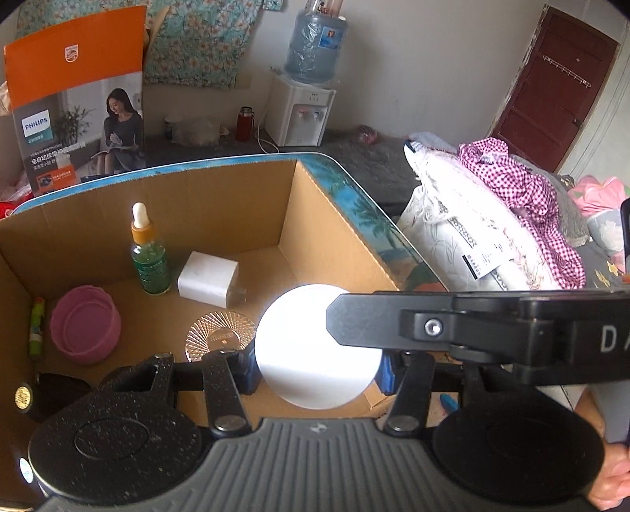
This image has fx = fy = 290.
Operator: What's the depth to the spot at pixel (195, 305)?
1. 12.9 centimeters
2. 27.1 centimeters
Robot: 2
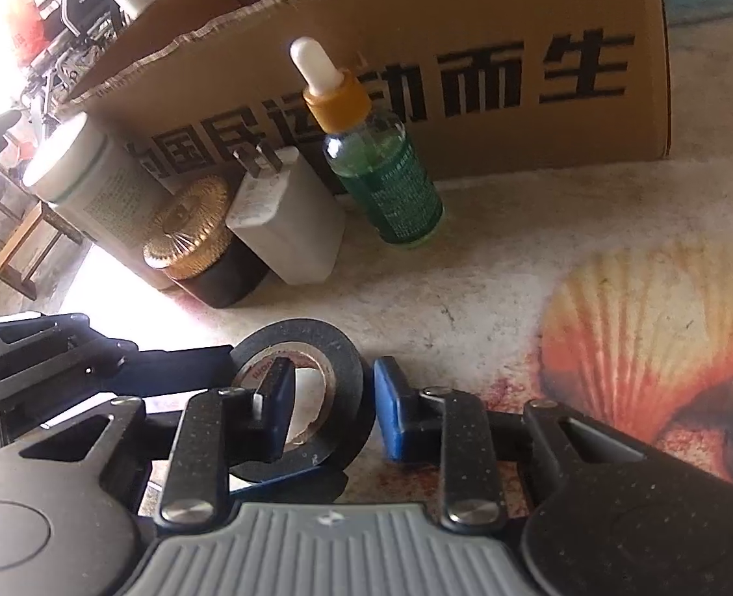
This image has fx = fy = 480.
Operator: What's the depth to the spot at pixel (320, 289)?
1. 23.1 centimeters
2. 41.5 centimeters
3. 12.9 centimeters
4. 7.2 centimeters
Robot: 1
